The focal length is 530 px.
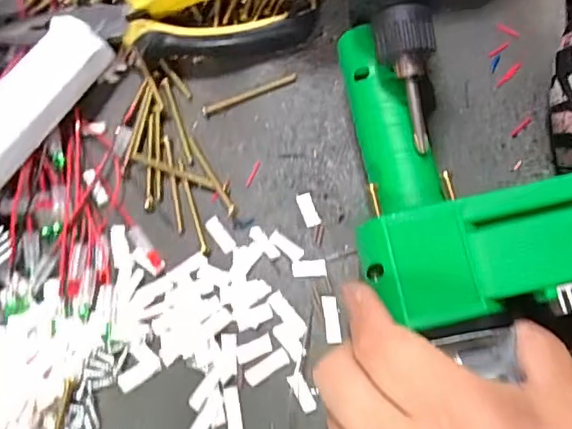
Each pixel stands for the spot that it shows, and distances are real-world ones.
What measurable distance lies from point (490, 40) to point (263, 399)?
232mm

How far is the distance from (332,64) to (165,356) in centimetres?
18.1

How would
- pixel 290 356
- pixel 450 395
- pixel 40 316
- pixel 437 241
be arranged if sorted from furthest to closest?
pixel 40 316
pixel 290 356
pixel 437 241
pixel 450 395

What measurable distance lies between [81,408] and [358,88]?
20.3cm

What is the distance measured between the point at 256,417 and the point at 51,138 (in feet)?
0.607

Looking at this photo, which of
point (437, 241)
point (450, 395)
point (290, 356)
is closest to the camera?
point (450, 395)

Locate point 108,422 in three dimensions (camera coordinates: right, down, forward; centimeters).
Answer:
(-8.3, 9.8, 26.9)

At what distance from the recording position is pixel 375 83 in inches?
9.77

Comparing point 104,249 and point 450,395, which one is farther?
point 104,249

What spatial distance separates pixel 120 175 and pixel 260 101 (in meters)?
0.087

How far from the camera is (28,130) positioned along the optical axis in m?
0.294

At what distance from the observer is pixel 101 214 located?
302 millimetres

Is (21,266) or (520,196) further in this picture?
(21,266)

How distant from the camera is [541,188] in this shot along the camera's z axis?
21.7 cm

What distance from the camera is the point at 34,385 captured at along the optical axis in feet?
0.891

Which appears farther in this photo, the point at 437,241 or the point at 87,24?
the point at 87,24

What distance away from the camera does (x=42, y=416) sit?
0.268 meters

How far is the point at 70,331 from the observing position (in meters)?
0.281

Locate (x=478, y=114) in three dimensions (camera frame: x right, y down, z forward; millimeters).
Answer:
(107, -55, 282)

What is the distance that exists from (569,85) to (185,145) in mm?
204

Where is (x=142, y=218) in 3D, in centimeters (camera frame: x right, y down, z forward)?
(-7.6, 0.2, 29.9)

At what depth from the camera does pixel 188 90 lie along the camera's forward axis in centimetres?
31.8

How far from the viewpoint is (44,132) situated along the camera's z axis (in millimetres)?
300
